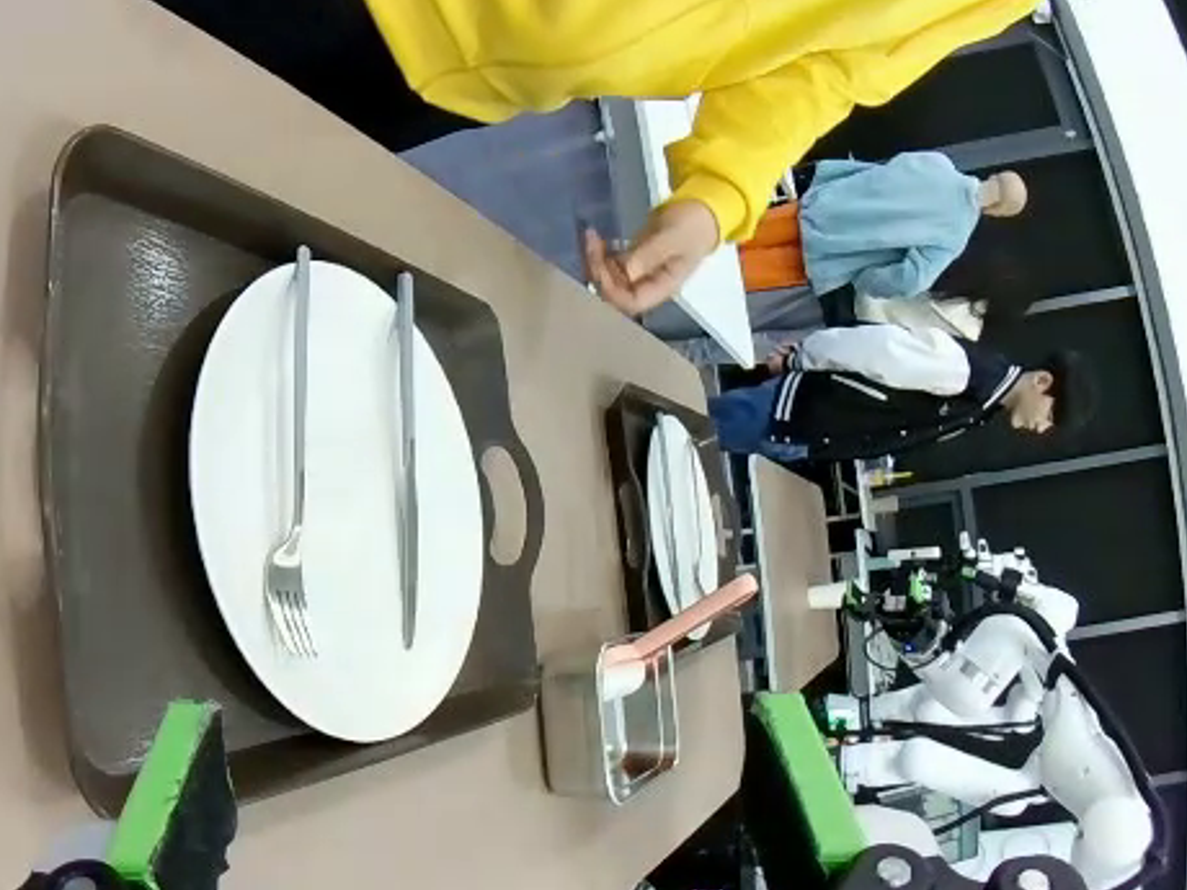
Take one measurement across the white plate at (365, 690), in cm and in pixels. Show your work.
Real span ≈ 25.3 cm
Edges: (289, 266), (383, 739)
Span in pixels = sqrt((383 - 289)^2 + (739 - 266)^2) = 482 px
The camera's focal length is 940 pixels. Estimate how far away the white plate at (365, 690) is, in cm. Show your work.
Distance from the camera = focal length * real span / span in pixels = 940 * 25.3 / 482 = 49.3 cm
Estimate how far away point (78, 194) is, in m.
0.376
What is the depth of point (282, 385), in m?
0.459
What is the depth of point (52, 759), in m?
0.323
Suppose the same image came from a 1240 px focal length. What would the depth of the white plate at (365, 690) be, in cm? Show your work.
Distance from the camera = focal length * real span / span in pixels = 1240 * 25.3 / 482 = 65.1 cm
